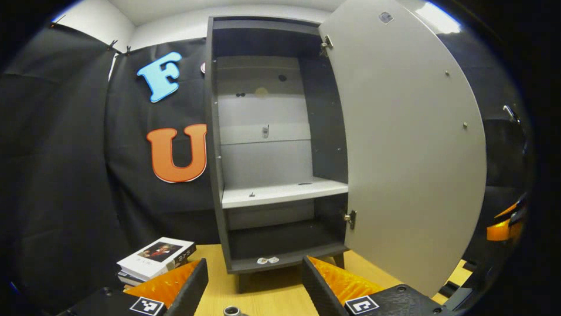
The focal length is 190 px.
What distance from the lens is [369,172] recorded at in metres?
0.399

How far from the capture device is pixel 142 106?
0.724m

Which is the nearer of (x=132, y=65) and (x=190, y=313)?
(x=190, y=313)

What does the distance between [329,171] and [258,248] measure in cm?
35.0

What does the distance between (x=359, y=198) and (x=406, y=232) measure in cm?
16.8

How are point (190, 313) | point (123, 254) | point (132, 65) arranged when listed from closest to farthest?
point (190, 313) → point (123, 254) → point (132, 65)

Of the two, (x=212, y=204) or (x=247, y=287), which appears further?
(x=212, y=204)

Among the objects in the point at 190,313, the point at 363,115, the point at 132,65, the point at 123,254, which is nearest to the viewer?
the point at 190,313

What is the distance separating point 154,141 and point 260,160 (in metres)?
0.526

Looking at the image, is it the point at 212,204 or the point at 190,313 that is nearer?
the point at 190,313

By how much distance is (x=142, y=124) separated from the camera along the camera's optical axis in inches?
28.32

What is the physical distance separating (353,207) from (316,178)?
23.7 cm

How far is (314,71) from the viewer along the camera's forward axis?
615mm

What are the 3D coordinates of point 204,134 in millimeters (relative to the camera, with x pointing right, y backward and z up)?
(-342, -798, 127)

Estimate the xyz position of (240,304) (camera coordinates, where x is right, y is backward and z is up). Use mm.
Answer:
(-96, -350, -445)

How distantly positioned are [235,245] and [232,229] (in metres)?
0.128

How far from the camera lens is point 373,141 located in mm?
383

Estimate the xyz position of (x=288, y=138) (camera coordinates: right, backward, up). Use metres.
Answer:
(0.032, -0.706, 0.085)

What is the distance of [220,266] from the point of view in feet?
1.807

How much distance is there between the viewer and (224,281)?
462 mm

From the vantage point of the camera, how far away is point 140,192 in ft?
2.265

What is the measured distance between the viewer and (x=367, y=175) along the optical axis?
0.403 m

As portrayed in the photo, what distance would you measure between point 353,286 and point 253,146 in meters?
0.617
